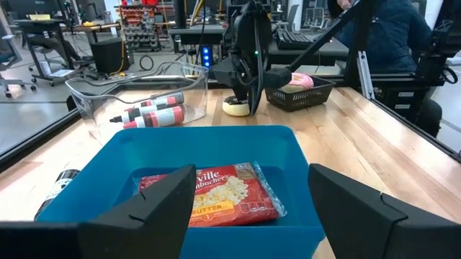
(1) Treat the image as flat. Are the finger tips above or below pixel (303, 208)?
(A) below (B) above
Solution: B
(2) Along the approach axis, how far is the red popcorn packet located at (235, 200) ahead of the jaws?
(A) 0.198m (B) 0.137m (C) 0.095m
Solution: B
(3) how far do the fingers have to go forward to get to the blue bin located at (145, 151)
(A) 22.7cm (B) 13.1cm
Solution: A
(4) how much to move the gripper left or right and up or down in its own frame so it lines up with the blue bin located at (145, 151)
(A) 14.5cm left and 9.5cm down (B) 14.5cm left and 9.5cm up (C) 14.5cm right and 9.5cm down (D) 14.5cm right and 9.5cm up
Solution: A
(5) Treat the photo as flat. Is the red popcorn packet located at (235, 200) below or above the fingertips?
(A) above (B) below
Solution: B
